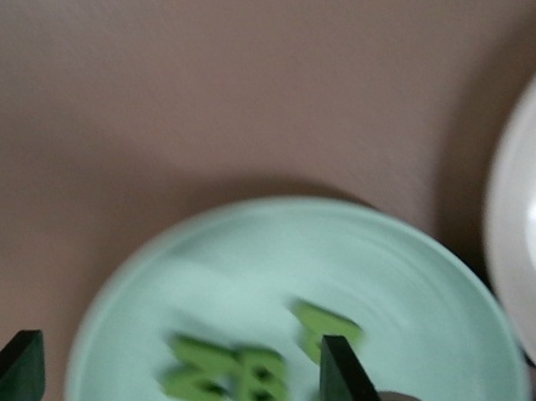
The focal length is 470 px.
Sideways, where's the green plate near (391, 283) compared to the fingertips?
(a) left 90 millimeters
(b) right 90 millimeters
(b)
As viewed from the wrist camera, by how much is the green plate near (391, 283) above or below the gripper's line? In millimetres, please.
up 11 millimeters
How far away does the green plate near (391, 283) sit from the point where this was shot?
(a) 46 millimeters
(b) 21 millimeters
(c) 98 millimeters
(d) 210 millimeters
(d)
